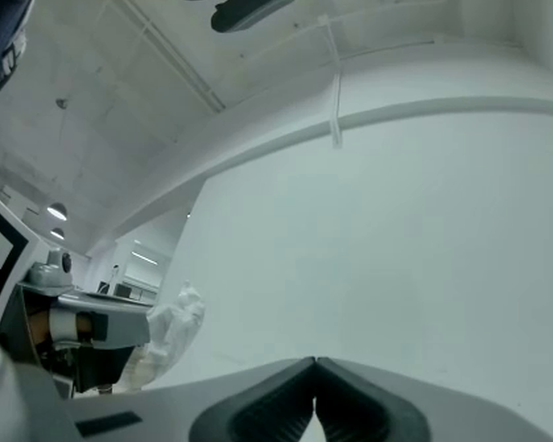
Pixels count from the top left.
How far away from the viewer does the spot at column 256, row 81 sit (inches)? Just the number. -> 80.8
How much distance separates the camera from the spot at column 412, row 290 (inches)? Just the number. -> 16.2
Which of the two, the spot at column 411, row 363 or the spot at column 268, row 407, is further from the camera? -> spot at column 411, row 363
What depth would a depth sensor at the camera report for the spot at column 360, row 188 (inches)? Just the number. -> 27.2
